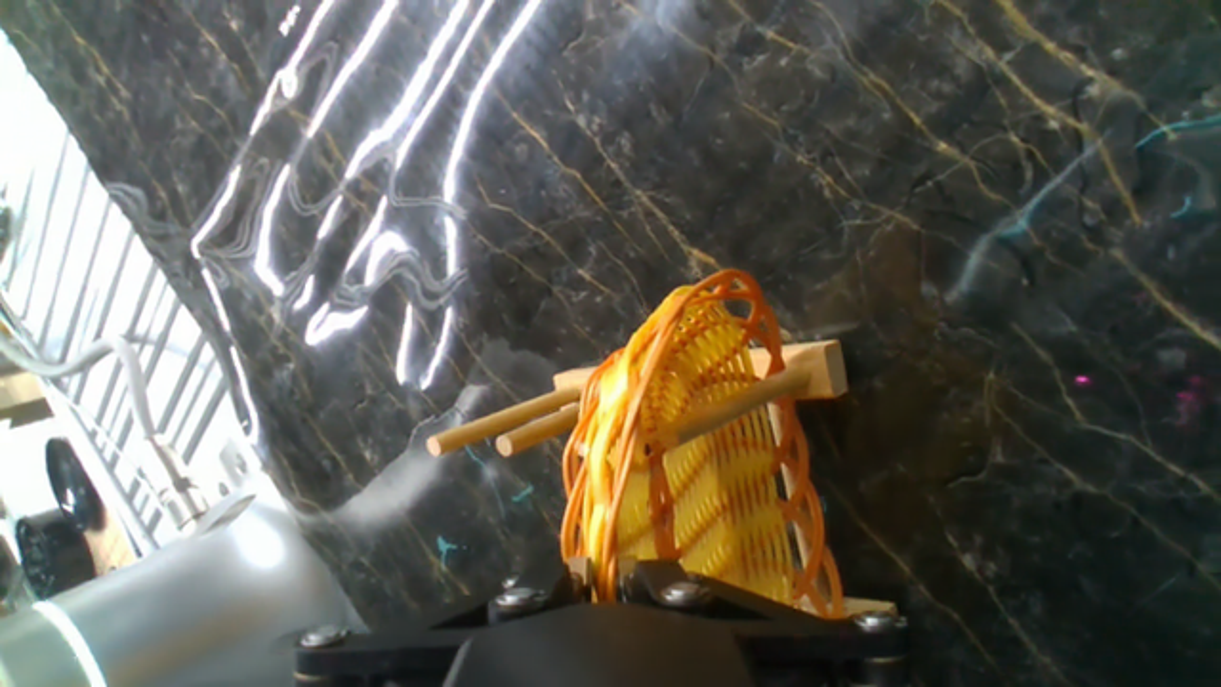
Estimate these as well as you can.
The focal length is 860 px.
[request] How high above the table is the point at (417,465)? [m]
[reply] It's 0.000 meters up.
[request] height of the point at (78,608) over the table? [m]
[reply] It's 0.148 meters up.
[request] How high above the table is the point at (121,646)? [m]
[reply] Its height is 0.139 meters.
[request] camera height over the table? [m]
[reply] The camera is at 0.330 meters.
